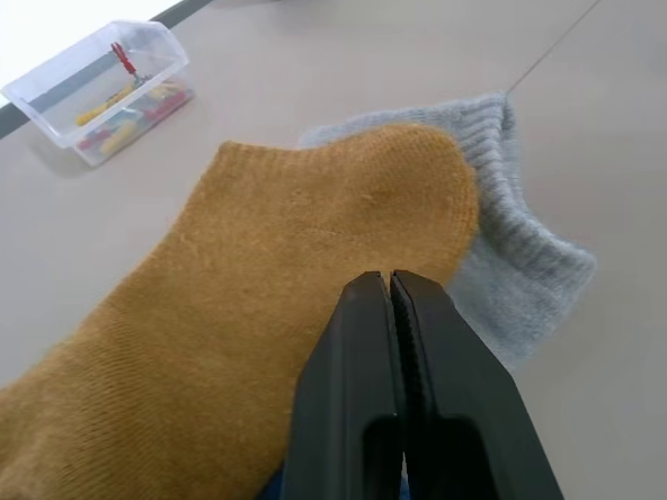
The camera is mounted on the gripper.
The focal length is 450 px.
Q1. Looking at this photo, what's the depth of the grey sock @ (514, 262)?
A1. Depth: 4.0 inches.

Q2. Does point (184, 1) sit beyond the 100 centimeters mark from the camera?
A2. nope

